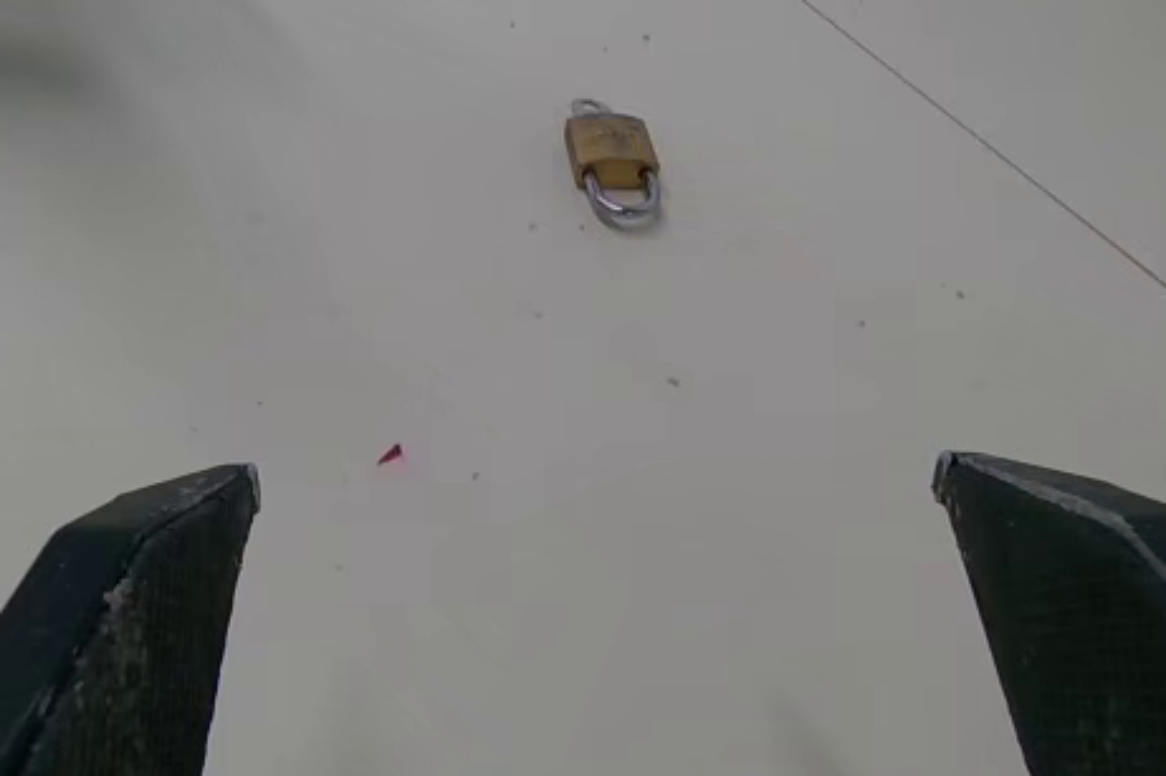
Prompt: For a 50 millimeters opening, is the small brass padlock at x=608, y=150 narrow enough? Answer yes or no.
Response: Yes

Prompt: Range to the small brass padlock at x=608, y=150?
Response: ~0.281 meters

